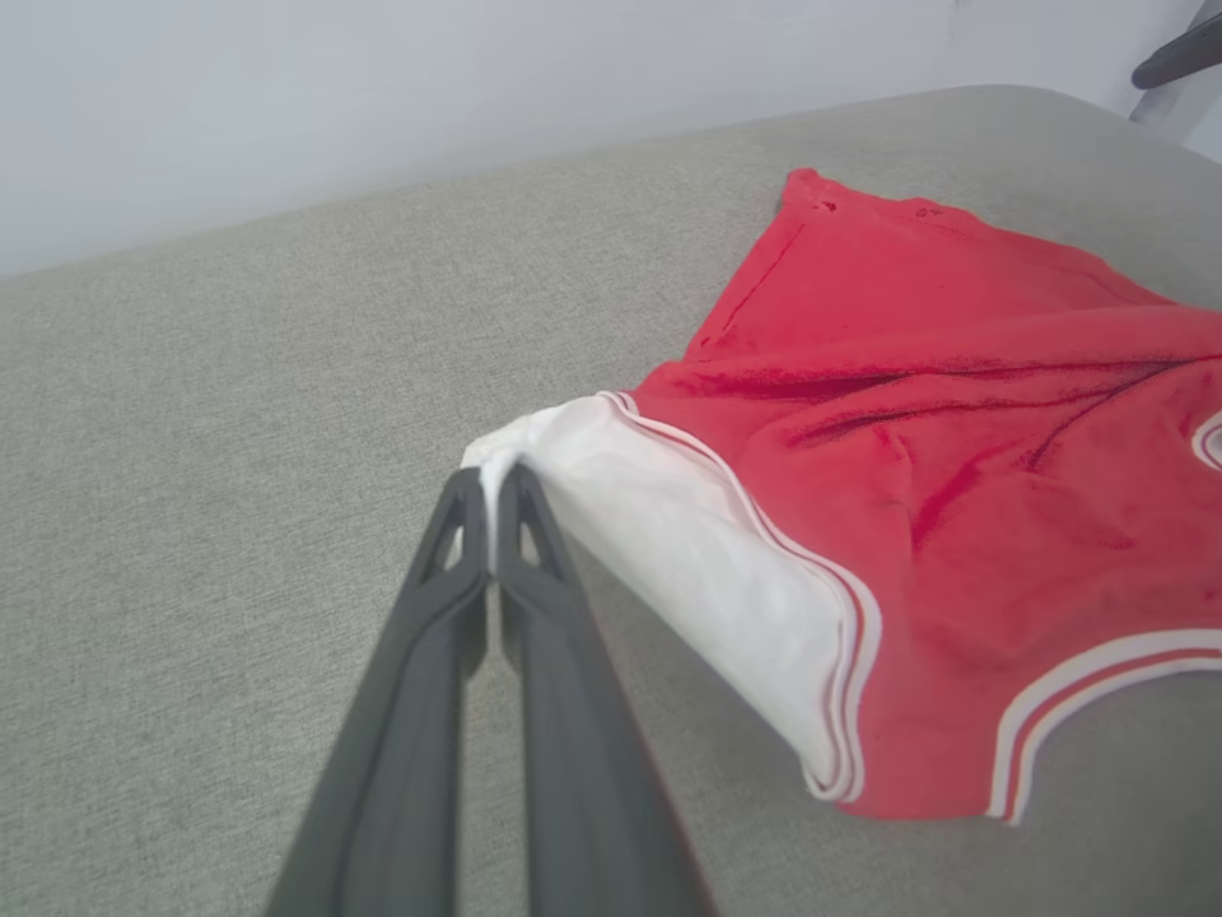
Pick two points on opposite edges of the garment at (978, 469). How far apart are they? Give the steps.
True span ≈ 25.7 cm
Edge pixels: (751, 253), (1188, 669)
Span in pixels = sqrt((1188 - 751)^2 + (669 - 253)^2) = 603 px
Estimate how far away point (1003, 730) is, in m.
0.199
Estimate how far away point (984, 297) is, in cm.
32.3
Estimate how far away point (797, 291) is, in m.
0.333
